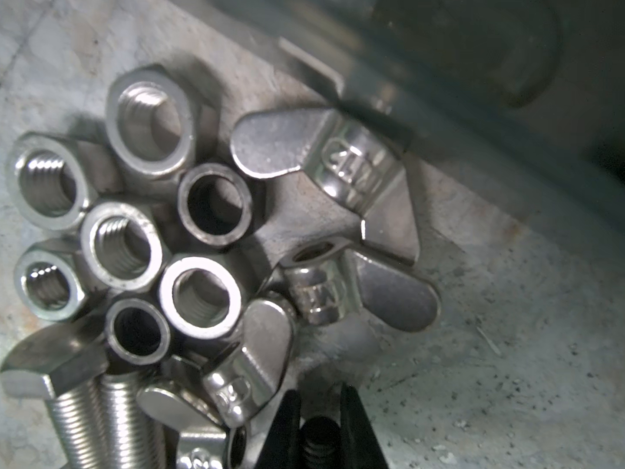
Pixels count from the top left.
**Question:** Find the depth of the black screw at pixel (x=315, y=445). Report lengths in cm. Round it.
**Answer:** 7

